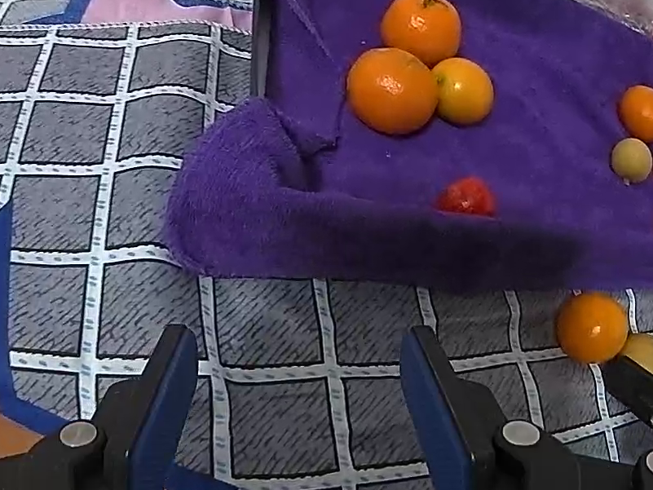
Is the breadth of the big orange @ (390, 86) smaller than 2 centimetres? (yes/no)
No
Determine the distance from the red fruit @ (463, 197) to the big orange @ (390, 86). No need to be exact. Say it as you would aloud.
Six centimetres
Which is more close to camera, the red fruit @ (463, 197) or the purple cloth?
The purple cloth
